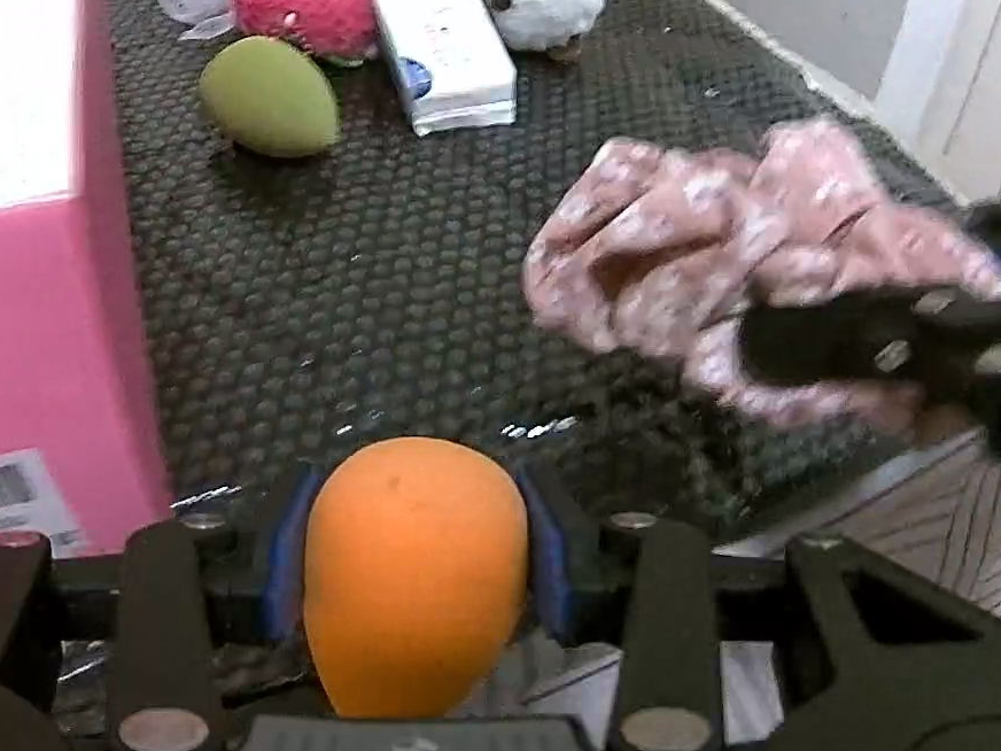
**Question:** I want to know how far the green egg-shaped sponge is from the camera. Give it in inches. Return JSON.
**Answer:** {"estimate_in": 11.6}

**Question:** Tell me how wide the green egg-shaped sponge is. Give it in inches. Return JSON.
**Answer:** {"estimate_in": 1.7}

